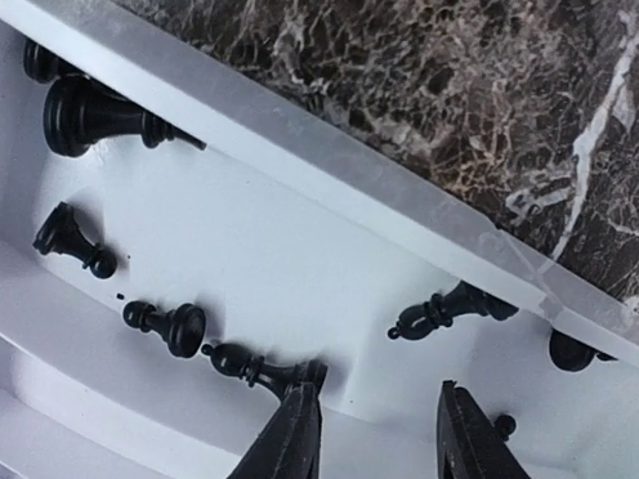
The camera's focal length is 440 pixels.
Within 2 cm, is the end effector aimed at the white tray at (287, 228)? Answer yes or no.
No
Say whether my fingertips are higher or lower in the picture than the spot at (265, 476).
Higher
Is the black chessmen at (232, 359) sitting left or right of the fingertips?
Left
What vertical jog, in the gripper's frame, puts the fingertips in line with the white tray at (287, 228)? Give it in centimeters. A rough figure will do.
3 cm up
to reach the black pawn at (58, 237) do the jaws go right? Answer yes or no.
No
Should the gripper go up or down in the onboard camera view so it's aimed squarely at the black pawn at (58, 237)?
Up
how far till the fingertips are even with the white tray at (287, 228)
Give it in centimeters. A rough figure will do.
3 cm
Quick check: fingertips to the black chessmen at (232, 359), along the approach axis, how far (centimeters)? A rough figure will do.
2 cm
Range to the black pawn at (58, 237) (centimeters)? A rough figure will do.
9 cm
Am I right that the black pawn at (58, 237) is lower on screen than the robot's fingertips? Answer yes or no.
No
